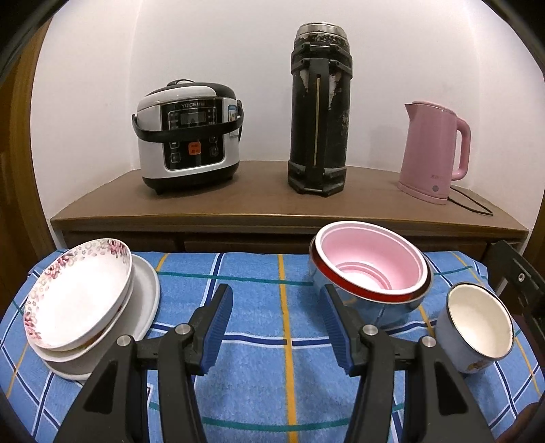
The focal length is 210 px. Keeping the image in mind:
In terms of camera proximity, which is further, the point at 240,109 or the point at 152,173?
the point at 240,109

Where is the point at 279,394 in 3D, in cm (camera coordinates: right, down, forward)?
(0.4, 12.0, 12.4)

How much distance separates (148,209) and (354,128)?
0.617m

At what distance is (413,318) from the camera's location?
6.94 inches

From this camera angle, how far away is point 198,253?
276 mm

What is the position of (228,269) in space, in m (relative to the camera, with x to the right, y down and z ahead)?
(-0.056, 0.043, 0.246)

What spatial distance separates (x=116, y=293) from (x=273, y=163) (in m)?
0.523

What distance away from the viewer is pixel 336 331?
87 mm

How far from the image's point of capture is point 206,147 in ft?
1.040

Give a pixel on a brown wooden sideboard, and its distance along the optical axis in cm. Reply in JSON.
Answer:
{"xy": [259, 201], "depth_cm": 32.3}

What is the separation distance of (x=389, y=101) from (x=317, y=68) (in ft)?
1.516

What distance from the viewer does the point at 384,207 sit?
12.80 inches

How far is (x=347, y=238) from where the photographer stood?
22.9 cm

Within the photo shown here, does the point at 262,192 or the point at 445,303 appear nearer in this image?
the point at 445,303

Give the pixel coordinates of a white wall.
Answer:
[211, 51]

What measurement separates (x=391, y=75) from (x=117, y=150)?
947 millimetres

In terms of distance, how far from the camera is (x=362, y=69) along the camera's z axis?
466mm

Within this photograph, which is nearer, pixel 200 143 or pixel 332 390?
pixel 332 390

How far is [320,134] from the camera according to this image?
29.4 cm
